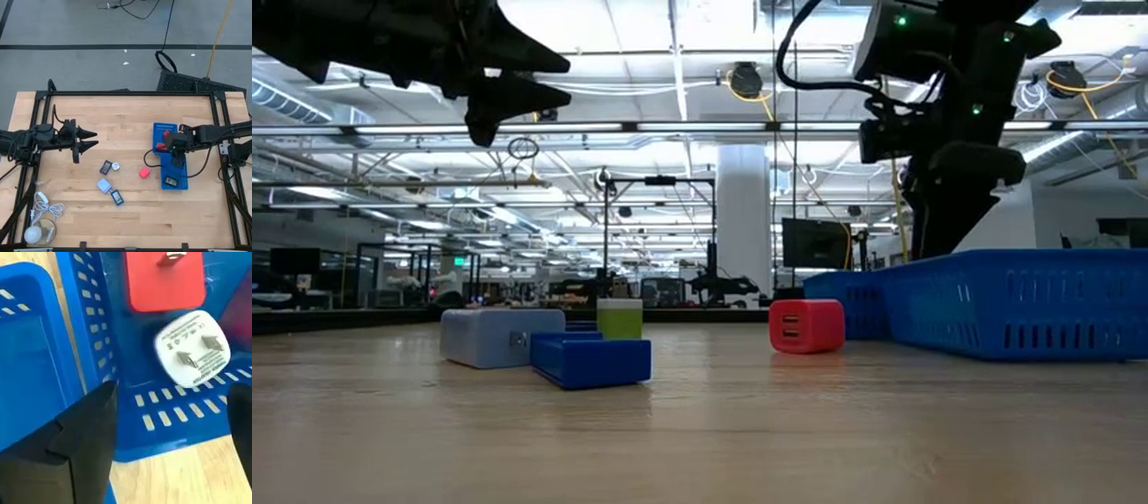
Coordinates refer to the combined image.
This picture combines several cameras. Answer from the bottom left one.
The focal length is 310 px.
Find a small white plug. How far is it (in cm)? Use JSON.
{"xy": [191, 348], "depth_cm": 12.6}
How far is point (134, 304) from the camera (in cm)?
11.2
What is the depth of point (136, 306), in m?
0.112
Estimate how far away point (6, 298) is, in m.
0.123
